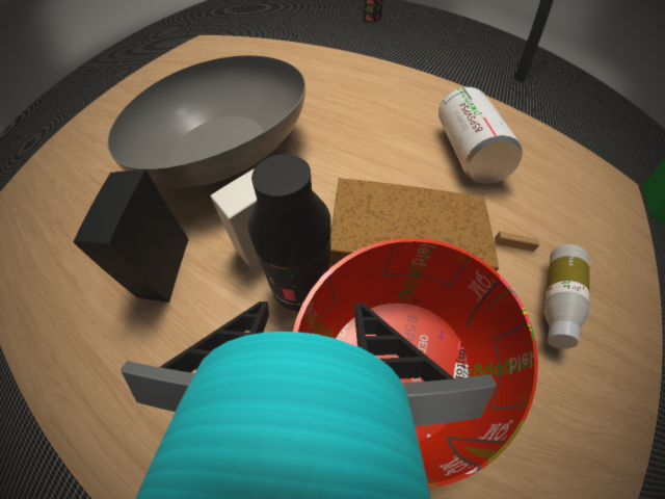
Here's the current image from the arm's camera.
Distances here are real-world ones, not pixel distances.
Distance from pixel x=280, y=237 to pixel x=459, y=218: 18.6 cm
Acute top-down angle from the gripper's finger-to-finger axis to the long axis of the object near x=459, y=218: 6°
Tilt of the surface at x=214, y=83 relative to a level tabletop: 56°
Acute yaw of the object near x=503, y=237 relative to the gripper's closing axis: 9°
